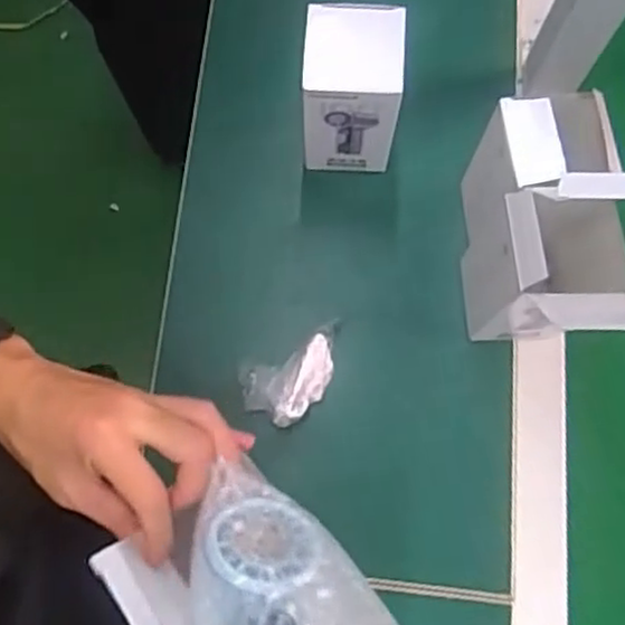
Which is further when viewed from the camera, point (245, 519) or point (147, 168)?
point (147, 168)

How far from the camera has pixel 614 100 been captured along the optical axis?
2.456ft

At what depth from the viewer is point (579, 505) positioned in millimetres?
803

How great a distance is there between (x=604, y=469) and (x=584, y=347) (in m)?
0.12

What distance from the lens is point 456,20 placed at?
3.191ft

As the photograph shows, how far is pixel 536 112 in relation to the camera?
55.0 cm

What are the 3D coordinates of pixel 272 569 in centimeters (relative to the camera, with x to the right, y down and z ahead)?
(-2.0, 11.7, 38.6)

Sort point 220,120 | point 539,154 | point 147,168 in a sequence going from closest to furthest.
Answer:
1. point 539,154
2. point 220,120
3. point 147,168

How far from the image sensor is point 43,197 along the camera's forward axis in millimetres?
1434

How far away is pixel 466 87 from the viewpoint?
29.19 inches

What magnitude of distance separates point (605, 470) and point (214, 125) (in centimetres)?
64.6

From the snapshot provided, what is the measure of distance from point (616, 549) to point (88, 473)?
0.55m

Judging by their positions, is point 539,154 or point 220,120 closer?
point 539,154

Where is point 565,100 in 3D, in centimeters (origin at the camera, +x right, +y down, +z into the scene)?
(17.8, -15.2, 55.1)

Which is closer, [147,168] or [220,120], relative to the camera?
[220,120]

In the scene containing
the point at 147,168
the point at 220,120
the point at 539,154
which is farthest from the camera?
the point at 147,168

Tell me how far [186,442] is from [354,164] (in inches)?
13.64

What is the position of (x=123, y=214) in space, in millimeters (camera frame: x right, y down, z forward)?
(-353, -187, 1438)

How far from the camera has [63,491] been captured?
17.09 inches

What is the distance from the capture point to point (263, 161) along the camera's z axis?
1.08 meters

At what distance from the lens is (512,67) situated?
74.1 cm

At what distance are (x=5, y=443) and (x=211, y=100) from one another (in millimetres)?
731

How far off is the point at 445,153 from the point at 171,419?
413 mm
